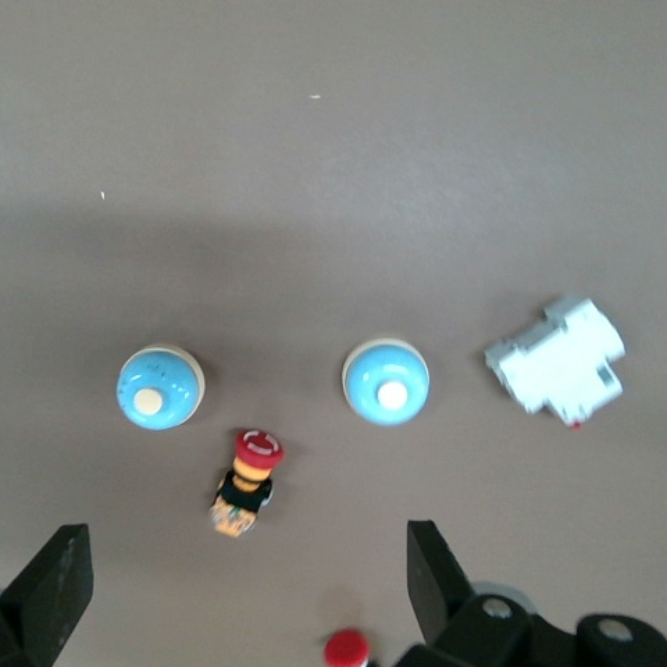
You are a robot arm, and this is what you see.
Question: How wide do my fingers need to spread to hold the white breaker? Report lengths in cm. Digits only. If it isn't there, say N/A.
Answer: 8.1

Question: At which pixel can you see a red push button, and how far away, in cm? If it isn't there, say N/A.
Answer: (346, 646), 44.1 centimeters

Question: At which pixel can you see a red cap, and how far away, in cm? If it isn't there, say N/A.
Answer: (260, 448), 39.9 centimeters

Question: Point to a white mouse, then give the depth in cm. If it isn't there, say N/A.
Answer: N/A

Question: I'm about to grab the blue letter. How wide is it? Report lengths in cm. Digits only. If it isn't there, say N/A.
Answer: N/A

